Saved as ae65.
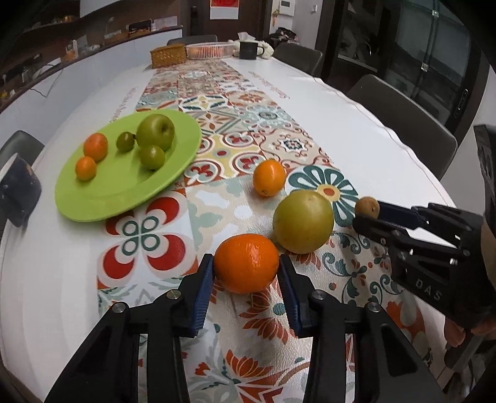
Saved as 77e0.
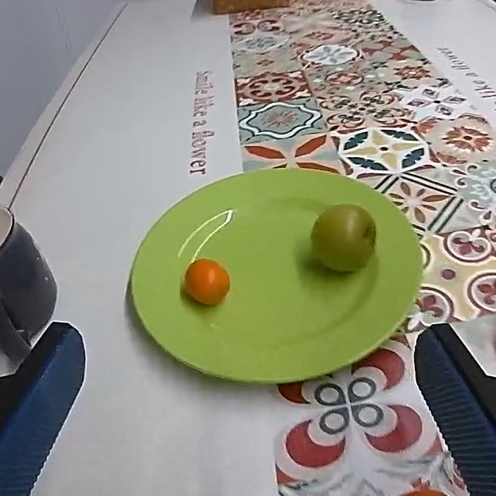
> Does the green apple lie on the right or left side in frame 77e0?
Right
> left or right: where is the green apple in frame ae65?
Left
